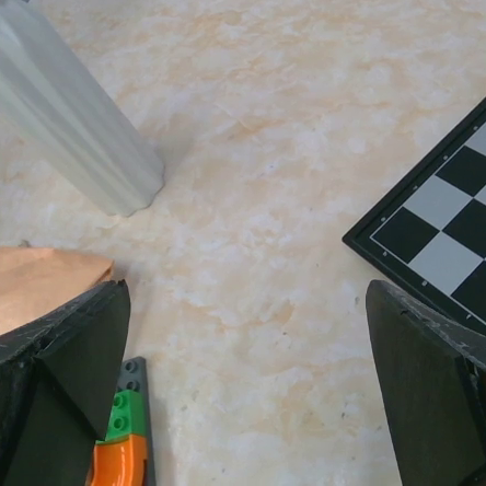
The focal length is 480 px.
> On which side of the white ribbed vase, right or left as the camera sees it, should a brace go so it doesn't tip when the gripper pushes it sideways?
Left.
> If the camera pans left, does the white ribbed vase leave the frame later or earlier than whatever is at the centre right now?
Later.
